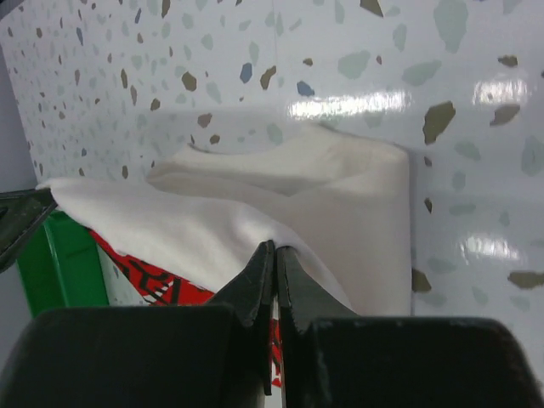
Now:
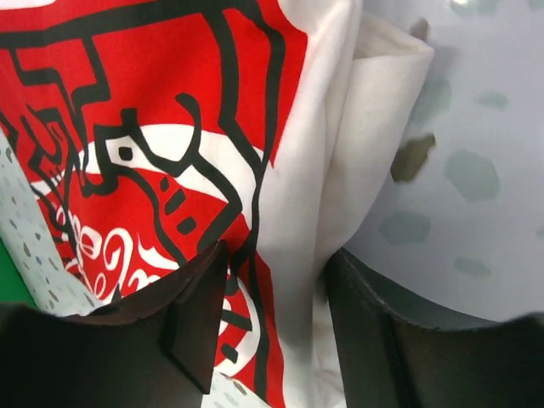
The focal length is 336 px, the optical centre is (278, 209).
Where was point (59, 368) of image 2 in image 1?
on the gripper
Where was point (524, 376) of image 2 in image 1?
on the gripper
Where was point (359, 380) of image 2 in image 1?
on the gripper
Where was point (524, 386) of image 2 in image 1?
on the gripper
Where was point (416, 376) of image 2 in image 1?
on the gripper
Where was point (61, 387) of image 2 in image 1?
on the gripper
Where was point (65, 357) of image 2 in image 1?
on the gripper
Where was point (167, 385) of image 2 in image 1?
on the gripper
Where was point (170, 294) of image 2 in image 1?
on the gripper
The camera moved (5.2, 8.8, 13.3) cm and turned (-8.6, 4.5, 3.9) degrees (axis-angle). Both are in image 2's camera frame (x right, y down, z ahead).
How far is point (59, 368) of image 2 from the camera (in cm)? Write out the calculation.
Same point in image 1: it moves with the camera, so can't triangulate
Estimated depth ≈ 4.1 cm
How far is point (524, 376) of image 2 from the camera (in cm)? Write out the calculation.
Same point in image 1: it moves with the camera, so can't triangulate
Estimated depth ≈ 3.4 cm
